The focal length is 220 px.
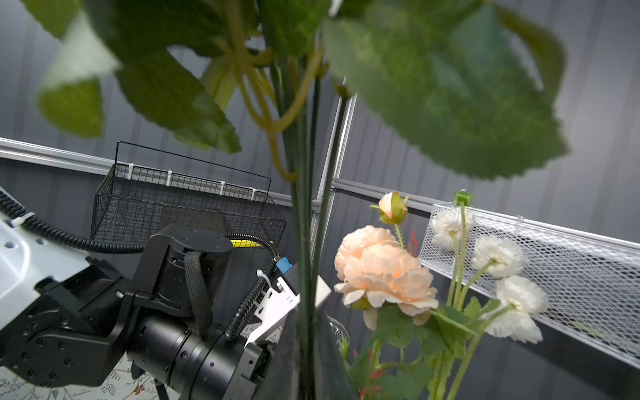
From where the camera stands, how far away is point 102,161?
473 mm

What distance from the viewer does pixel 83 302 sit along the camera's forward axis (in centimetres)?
18.3

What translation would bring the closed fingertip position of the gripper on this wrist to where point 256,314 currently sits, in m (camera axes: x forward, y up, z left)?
(0.129, -0.061, 0.050)

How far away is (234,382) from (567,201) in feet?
1.70

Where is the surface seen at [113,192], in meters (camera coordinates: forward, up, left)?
(0.490, 0.004, 0.425)

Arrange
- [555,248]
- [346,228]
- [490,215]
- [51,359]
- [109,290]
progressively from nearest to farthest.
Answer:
1. [51,359]
2. [109,290]
3. [555,248]
4. [490,215]
5. [346,228]

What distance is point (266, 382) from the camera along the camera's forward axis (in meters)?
0.06

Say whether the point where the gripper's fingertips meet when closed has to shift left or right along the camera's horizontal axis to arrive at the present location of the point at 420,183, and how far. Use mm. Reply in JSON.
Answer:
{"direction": "right", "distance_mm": 282}

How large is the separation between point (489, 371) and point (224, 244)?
0.52 metres

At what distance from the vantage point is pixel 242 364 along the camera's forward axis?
6.56 inches

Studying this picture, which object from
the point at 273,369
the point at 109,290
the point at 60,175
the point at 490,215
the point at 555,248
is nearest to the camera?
the point at 273,369

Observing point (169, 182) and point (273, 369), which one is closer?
point (273, 369)

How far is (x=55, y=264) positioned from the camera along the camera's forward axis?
0.19 m

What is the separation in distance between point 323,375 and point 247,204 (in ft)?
2.07

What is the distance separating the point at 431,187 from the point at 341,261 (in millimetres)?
454

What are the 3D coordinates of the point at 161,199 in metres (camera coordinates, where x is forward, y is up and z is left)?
(0.545, -0.012, 0.356)

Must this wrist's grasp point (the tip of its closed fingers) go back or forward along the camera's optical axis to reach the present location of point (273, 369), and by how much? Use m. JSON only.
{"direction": "back", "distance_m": 0.031}

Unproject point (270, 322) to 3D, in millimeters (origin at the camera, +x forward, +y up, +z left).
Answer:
(208, -111, 34)

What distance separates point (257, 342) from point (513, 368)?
46.6 cm

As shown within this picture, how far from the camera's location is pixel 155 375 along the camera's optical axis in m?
0.19

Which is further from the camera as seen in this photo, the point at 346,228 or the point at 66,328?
the point at 346,228

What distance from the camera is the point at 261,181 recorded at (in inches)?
26.78

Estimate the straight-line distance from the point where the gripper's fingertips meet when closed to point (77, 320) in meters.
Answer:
0.20

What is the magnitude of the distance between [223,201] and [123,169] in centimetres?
22.6

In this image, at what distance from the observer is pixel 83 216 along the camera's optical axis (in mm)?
486

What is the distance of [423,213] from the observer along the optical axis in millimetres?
538

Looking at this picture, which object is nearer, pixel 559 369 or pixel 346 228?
pixel 559 369
